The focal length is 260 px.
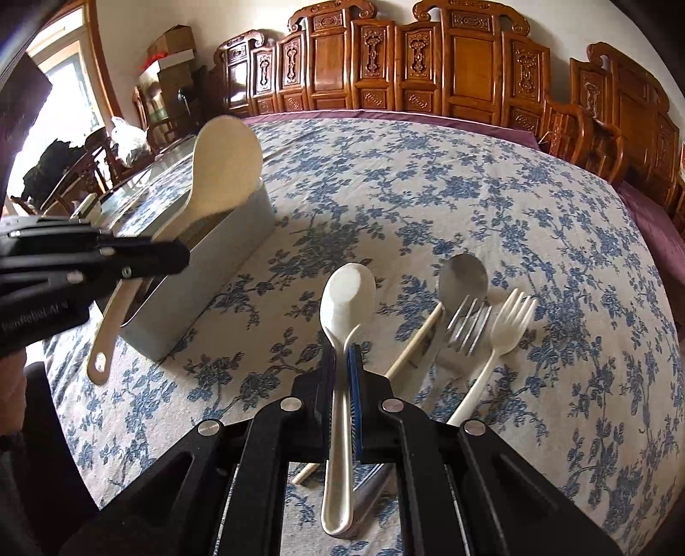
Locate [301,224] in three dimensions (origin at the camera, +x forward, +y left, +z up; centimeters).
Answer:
(27.9, 4.3, 7.0)

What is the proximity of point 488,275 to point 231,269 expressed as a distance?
0.766ft

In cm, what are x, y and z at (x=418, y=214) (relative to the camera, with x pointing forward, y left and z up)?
(26.6, -8.2, 8.0)

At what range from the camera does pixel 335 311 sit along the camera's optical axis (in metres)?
0.135

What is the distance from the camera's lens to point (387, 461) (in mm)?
66

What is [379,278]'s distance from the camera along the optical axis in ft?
0.709

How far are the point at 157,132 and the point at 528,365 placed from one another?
2.058m

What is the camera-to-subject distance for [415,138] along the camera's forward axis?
0.422 metres

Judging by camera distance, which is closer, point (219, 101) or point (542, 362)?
point (542, 362)

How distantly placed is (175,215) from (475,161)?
0.416 metres

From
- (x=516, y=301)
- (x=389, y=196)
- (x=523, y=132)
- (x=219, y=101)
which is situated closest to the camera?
(x=516, y=301)

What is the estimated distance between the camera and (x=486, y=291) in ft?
0.609

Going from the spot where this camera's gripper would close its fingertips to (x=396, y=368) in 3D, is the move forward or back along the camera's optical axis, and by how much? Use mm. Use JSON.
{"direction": "forward", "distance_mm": 33}

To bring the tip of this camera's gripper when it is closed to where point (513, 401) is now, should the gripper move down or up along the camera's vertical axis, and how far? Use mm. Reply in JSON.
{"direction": "down", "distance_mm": 37}

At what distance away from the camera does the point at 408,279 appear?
21.1cm

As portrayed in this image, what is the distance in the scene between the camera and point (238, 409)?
157mm

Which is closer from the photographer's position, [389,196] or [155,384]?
[155,384]

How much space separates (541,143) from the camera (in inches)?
25.61

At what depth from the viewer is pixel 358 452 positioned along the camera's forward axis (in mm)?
66

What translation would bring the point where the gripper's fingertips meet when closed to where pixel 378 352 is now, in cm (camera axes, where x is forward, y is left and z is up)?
(4.5, -2.4, -0.6)

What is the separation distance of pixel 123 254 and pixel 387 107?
128.5 centimetres

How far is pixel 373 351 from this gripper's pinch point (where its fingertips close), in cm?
5.0

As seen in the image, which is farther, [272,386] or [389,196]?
[389,196]

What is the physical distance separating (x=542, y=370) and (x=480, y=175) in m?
0.287

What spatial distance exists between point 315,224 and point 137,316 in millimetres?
195

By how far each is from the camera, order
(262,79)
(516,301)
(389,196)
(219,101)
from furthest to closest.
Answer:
1. (219,101)
2. (262,79)
3. (389,196)
4. (516,301)

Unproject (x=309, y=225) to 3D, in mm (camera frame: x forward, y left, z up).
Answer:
(274, 34, 67)
